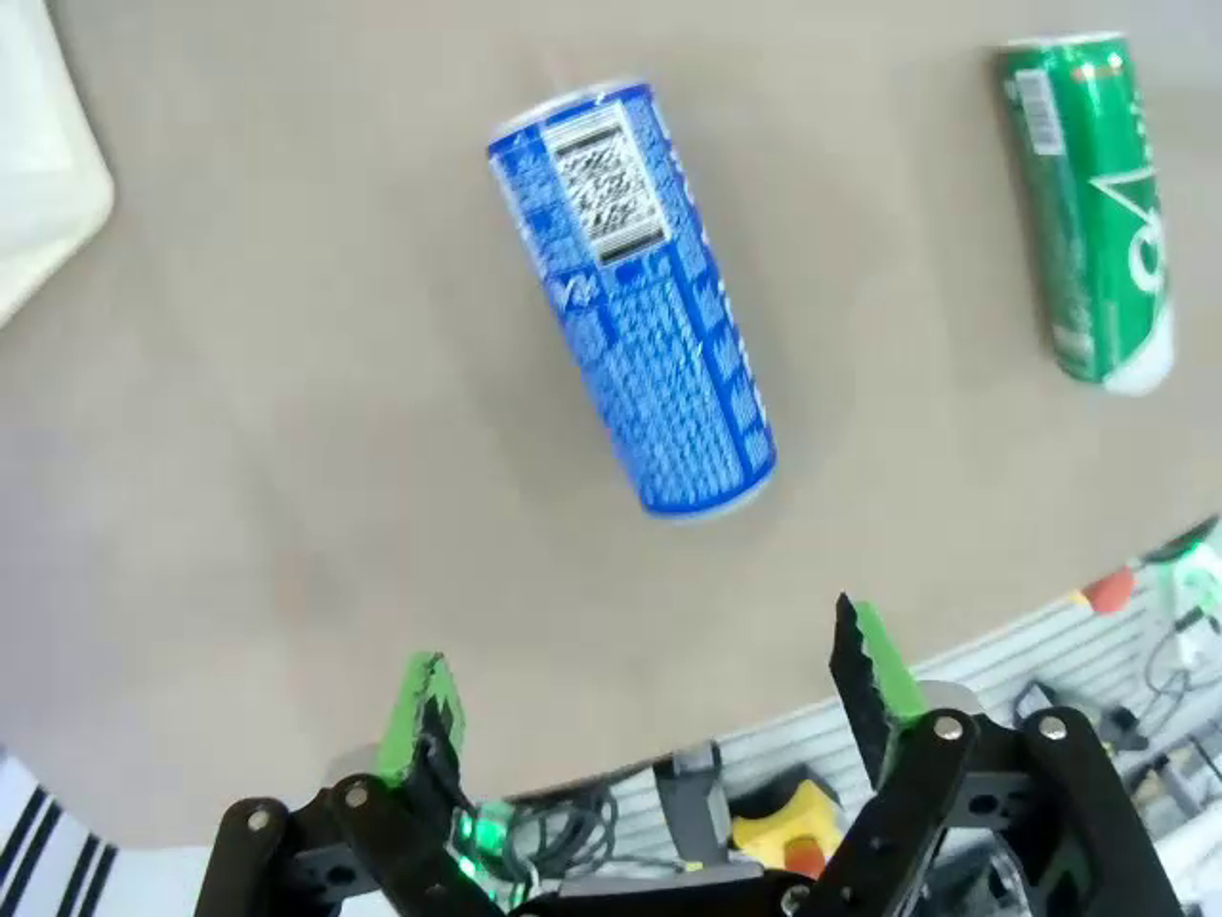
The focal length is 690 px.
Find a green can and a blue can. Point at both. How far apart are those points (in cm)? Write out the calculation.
Green can: at (1072, 86), depth ≈ 17.2 cm
Blue can: at (587, 167), depth ≈ 17.5 cm
Offset in the image plane ≈ 17.0 cm
Depth offset = 17.5 - 17.2 = 0.3 cm
Distance = √(offset in the image plane² + depth offset²) = √(17.0² + 0.3²) = 17.0 cm
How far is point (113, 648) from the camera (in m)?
0.315
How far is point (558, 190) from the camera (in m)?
0.178
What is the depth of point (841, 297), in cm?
24.7
